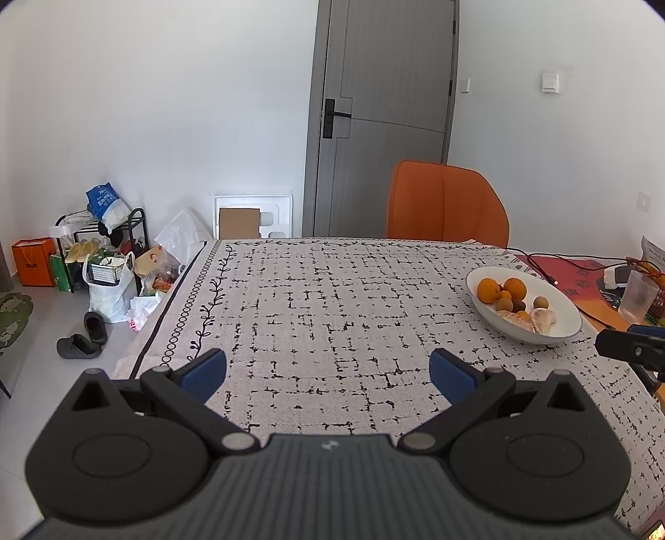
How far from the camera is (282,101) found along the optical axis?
1.489m

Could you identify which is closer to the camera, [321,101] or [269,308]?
[269,308]

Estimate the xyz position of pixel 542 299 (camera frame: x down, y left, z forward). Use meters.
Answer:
(0.034, -0.339, 0.414)

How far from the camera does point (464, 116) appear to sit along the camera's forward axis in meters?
1.501

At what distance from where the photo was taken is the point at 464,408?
0.071 meters

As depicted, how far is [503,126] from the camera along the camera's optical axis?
119.0 cm

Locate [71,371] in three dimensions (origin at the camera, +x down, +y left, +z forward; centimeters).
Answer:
(43.3, 121.3, 102.6)

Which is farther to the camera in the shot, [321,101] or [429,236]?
[321,101]

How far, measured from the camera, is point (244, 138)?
5.089 feet

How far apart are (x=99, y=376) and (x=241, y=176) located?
1.737 meters

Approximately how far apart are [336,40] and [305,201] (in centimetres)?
97.9

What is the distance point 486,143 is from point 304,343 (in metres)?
1.514

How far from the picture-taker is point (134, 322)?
4.254ft

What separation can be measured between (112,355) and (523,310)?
1585 millimetres

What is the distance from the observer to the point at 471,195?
92.9 centimetres

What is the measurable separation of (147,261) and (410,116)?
1724mm

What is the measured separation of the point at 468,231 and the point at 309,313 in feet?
2.507

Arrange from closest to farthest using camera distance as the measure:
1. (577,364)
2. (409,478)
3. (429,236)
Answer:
(409,478)
(577,364)
(429,236)

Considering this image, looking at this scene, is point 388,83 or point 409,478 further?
point 388,83

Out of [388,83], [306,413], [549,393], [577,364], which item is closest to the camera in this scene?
[549,393]

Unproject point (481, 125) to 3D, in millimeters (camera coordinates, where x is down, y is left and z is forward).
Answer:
(-811, -801, 1358)

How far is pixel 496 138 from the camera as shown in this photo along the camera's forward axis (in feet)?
4.132

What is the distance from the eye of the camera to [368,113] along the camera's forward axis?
157.5cm
